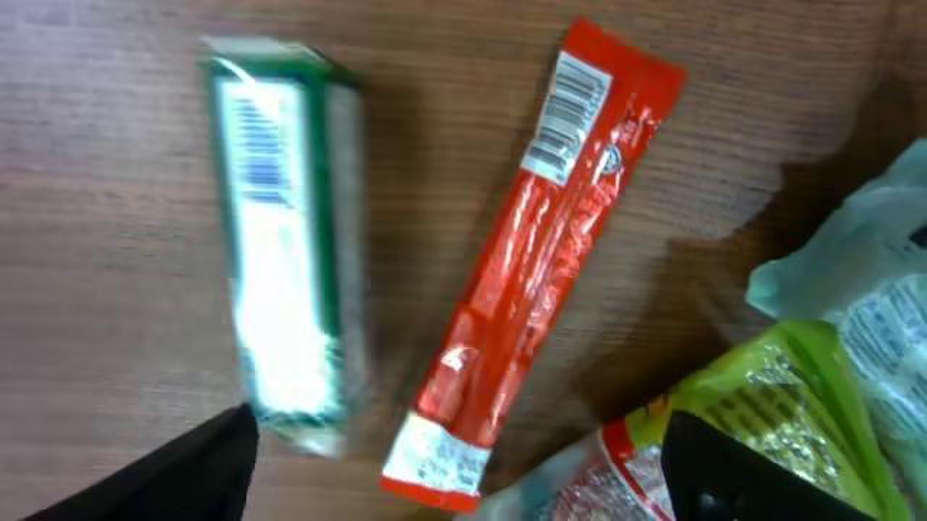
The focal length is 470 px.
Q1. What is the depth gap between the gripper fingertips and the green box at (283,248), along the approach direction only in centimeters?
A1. 2.7

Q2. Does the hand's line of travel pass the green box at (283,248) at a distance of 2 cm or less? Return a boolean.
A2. False

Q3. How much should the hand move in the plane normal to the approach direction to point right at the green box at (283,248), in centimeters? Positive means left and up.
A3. [4.0, 2.9]

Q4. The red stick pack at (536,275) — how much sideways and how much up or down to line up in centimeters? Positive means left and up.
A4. [-2.2, 1.1]

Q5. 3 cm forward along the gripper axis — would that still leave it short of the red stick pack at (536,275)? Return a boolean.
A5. True

